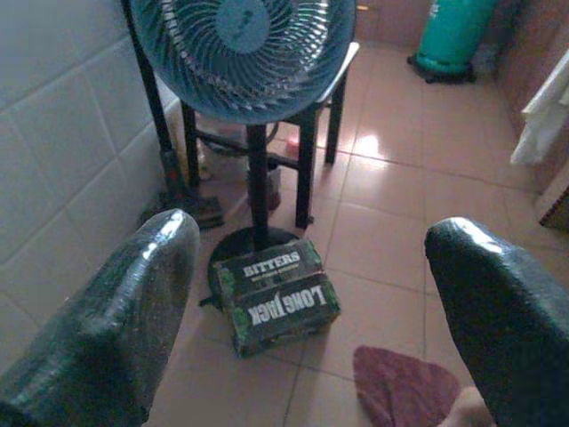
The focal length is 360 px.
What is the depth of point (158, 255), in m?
0.075
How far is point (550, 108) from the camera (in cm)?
104.4
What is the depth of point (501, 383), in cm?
7.1
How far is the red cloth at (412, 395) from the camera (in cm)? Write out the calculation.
Real size ≈ 19.0 cm
Opposite edges: (354, 381), (451, 405)
Size in the image = √((451 - 354)² + (405 - 381)²) = 100 px
Depth = focal length × real size / size in the image = 360 × 19.0 / 100 = 68.4 cm
